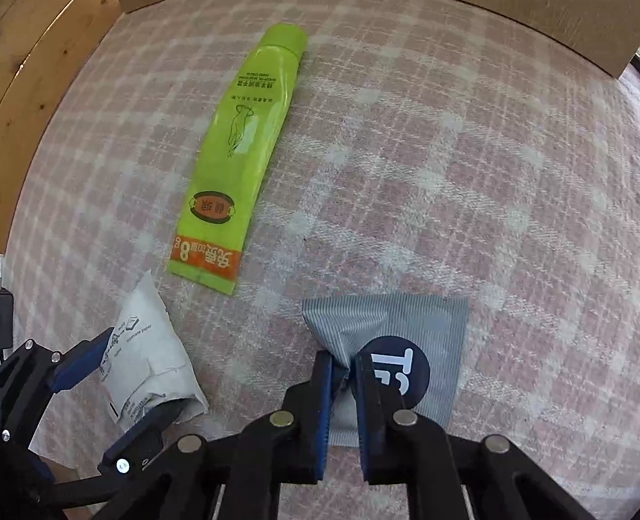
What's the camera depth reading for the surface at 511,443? Estimated at 5.6 cm.
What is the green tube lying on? The green tube is lying on a cloth.
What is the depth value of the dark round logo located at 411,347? 12.9 cm from the camera.
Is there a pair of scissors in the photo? No, there isn't.
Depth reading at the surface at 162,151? 19.7 cm.
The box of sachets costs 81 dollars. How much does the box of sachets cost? 81 dollars
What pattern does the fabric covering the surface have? A plaid check pattern
